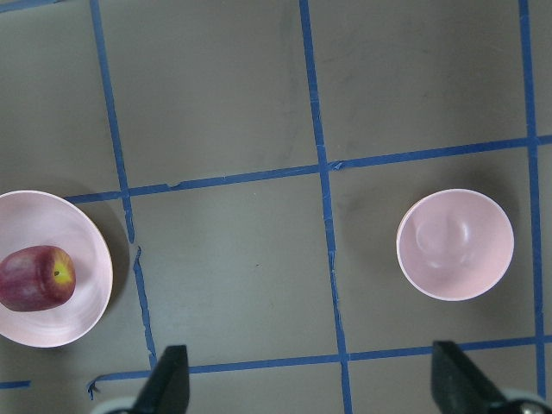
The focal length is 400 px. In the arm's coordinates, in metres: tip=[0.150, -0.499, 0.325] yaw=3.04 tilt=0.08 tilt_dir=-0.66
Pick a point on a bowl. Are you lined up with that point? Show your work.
Bowl: pixel (454, 244)
Where the gripper would land: (308, 239)
Error right in the picture ≈ 0.171 m
Error up in the picture ≈ -0.008 m
Picture right, in the arm's axes = (cos(yaw), sin(yaw)) = (cos(3.04), sin(3.04)) = (-0.995, 0.101)
Picture up, in the arm's axes = (-sin(yaw), cos(yaw)) = (-0.101, -0.995)
Move = error right × picture right + error up × picture up = 0.171 × (-0.995, 0.101) + (-0.008) × (-0.101, -0.995) = (-0.169, 0.025) m
Goal = tip + move = (0.150, -0.499) + (-0.169, 0.025) = (-0.019, -0.474) m
Length of the move = √((-0.169)² + 0.025²) = 0.171 m
Lined up (within 0.02 m)? 0.171 ≥ 0.02, so no
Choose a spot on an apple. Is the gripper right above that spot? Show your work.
Apple: pixel (37, 278)
Where the gripper would land: (308, 239)
Error right in the picture ≈ -0.291 m
Error up in the picture ≈ -0.028 m
Picture right, in the arm's axes = (cos(yaw), sin(yaw)) = (cos(3.04), sin(3.04)) = (-0.995, 0.101)
Picture up, in the arm's axes = (-sin(yaw), cos(yaw)) = (-0.101, -0.995)
Move = error right × picture right + error up × picture up = -0.291 × (-0.995, 0.101) + (-0.028) × (-0.101, -0.995) = (0.292, -0.002) m
Goal = tip + move = (0.150, -0.499) + (0.292, -0.002) = (0.442, -0.501) m
Length of the move = √(0.292² + (-0.002)²) = 0.292 m
Lined up (within 0.02 m)? 0.292 ≥ 0.02, so no
